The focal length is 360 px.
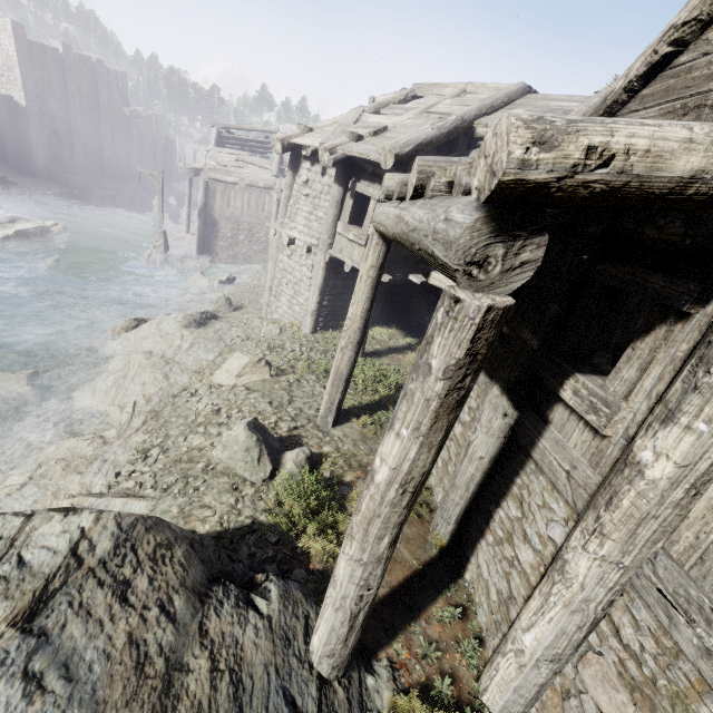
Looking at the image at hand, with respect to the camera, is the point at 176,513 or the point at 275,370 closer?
the point at 176,513

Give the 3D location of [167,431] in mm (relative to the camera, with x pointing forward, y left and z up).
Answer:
(7766, 4113, -1638)

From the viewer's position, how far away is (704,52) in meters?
3.20

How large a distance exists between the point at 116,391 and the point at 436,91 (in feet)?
47.2

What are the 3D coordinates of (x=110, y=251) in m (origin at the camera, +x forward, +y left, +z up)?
(25.14, 17.32, 7.42)

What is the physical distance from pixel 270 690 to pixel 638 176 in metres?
4.58

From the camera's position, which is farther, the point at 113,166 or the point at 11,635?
the point at 113,166

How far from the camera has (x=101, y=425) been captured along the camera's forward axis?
830 cm

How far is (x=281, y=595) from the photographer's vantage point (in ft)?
12.7

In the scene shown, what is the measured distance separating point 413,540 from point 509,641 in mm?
2125

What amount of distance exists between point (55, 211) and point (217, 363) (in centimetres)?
3279

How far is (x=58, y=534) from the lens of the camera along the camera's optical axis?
304cm

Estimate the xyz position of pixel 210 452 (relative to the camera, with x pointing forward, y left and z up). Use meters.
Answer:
(6.77, 2.78, -1.83)

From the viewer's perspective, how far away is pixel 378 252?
6273 mm

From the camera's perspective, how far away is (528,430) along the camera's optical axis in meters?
4.40

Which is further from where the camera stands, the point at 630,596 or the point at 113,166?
the point at 113,166

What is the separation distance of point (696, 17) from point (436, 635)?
6927 mm

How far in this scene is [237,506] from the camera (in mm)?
5570

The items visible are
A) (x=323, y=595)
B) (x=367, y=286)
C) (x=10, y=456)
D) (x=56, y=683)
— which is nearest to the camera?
(x=56, y=683)

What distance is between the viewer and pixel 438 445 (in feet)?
8.05

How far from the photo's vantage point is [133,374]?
968cm

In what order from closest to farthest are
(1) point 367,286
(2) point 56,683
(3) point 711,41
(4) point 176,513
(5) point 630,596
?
(2) point 56,683, (5) point 630,596, (3) point 711,41, (4) point 176,513, (1) point 367,286

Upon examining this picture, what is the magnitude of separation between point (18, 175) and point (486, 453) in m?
50.2
